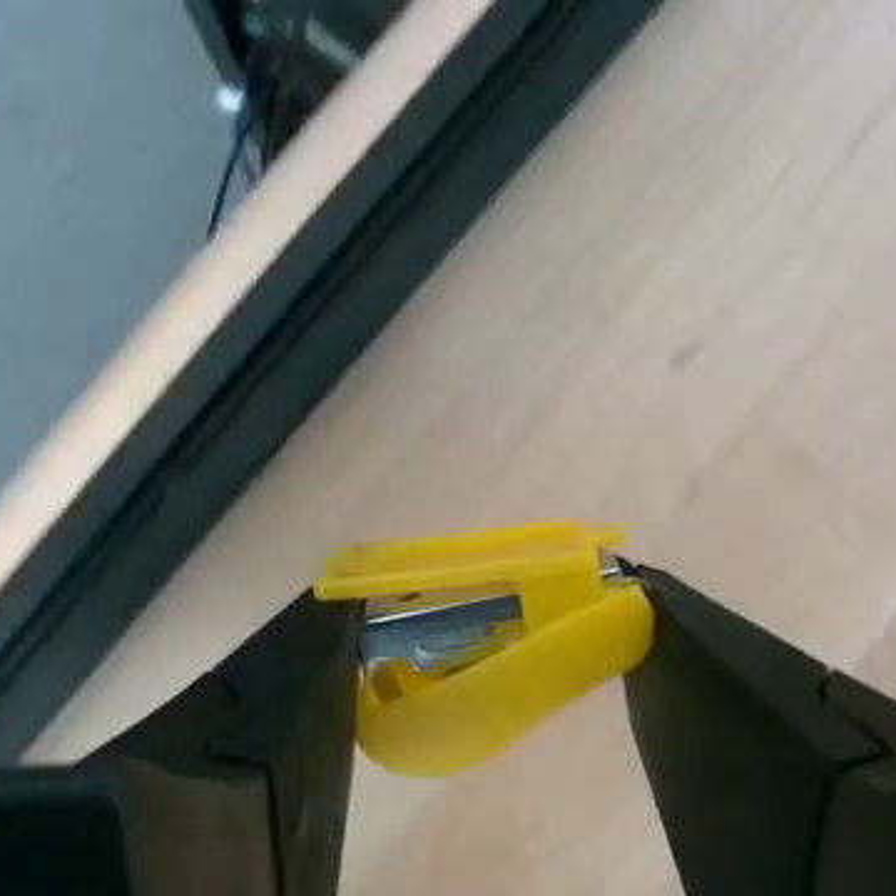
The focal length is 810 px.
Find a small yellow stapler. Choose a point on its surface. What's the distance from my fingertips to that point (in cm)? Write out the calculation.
Where the fingertips would meet: at (487, 597), depth: about 11.0 cm
Small yellow stapler: at (486, 670), depth: about 9.2 cm
Forward = object depth - fingertip depth = 9.2 - 11.0 = -1.8 cm
Right of the fingertips: about -0.2 cm
Down from the fingertips: about 0.5 cm
Distance = sqrt(forward^2 + right^2 + down^2) = sqrt((-1.8)^2 + (-0.2)^2 + 0.5^2) = 1.9 cm
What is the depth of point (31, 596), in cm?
12.0
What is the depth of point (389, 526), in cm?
14.0
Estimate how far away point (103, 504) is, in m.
0.119
